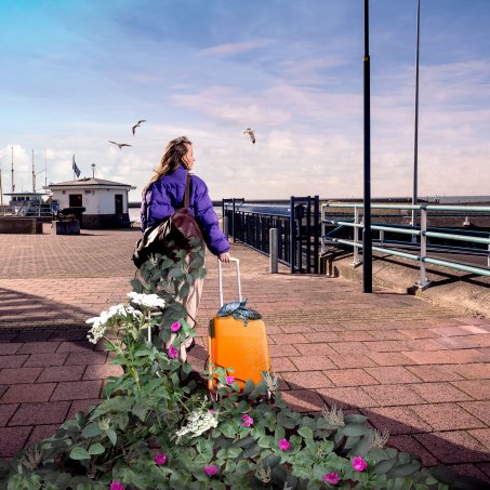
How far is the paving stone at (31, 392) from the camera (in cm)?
349.7
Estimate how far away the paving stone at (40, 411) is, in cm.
313.9
